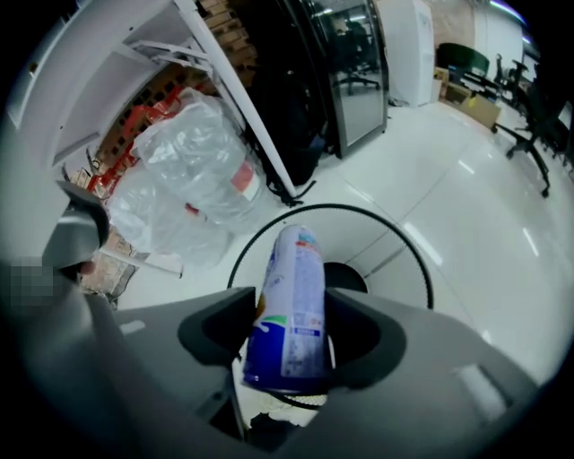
How do the point at (187, 203) and the point at (204, 250) compare, which is closer to the camera? The point at (187, 203)
How do the point at (262, 224) and the point at (223, 138) compare, which is closer to the camera? The point at (223, 138)
Please compute the straight-line distance between the point at (221, 243) and the point at (204, 250). 0.079 m
From the camera, how far is the point at (221, 243)? 0.518 m
the depth at the point at (390, 170)? 0.447 m
how far away is the point at (359, 125) from the camera in this shot 0.451 m
What's the straight distance from the point at (187, 203) over to the point at (359, 125)? 0.717 m
Straight-line distance, the point at (223, 138) to the point at (390, 170)? 0.590 m
